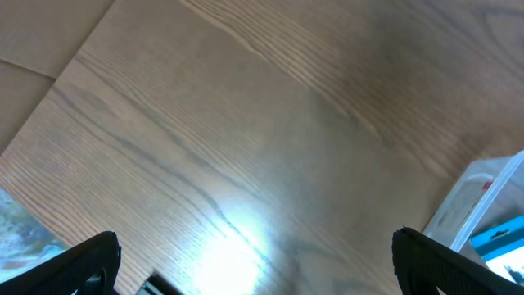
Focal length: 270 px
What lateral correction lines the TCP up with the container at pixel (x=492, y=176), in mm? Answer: 280 millimeters right
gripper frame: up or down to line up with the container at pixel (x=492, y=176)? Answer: down
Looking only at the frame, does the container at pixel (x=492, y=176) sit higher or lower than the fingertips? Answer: higher
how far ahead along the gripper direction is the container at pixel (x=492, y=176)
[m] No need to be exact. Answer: approximately 0.20 meters
